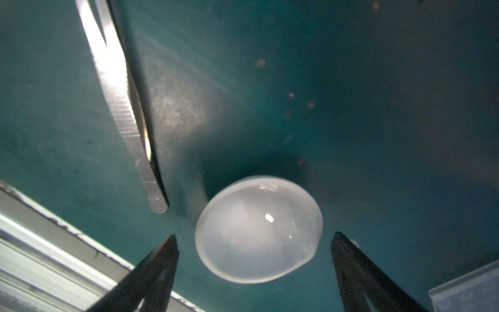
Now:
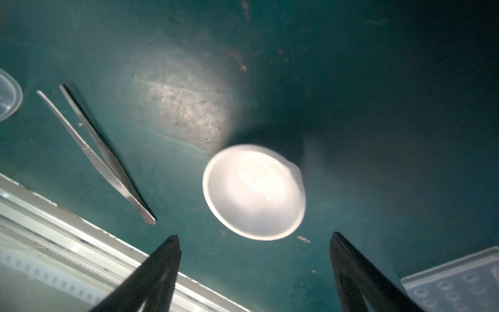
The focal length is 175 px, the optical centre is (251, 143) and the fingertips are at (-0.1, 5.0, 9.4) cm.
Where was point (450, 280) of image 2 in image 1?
[471, 291]
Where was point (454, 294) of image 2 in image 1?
[469, 305]
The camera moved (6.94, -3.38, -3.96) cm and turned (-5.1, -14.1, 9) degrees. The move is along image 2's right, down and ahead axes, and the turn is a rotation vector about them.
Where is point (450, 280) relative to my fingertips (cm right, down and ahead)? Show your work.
Same point in image 1: (471, 291)
Lens distortion: small
With the camera's turn undone = (471, 291) rotated by (5.1, 14.1, -9) degrees = (640, 277)
Disparity in x = 640 - 450 = 190 px
Pixels from centre = 640 - 251 = 389 px
Depth = (focal length * move right - pixels from centre * move ahead) / disparity = (175 * 6.94 - 389 * (-3.96)) / 190 = (1214.5 - (-1540.44)) / 190 = 2754.94 / 190 = 14.5 cm
Right of the camera: about 16.5 cm
Down from the camera: about 10.7 cm
Offset = (right, down, depth) - fingertips = (16.5, 10.7, 14.5) - (-0.1, 5.0, 9.4) = (16.6, 5.7, 5.1) cm
Would closing now pinch that exact spot? no
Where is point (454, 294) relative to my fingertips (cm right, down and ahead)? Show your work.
Same point in image 1: (469, 305)
Lens distortion: small
With the camera's turn undone = (469, 305) rotated by (5.1, 14.1, -9) degrees = (636, 295)
Disparity in x = 636 - 454 = 182 px
Pixels from centre = 636 - 251 = 385 px
Depth = (focal length * move right - pixels from centre * move ahead) / disparity = (175 * 6.94 - 385 * (-3.96)) / 182 = (1214.5 - (-1524.6)) / 182 = 2739.1 / 182 = 15.0 cm
Right of the camera: about 17.4 cm
Down from the camera: about 12.2 cm
Offset = (right, down, depth) - fingertips = (17.4, 12.2, 15.0) - (-0.1, 5.0, 9.4) = (17.5, 7.2, 5.6) cm
Would closing now pinch that exact spot? no
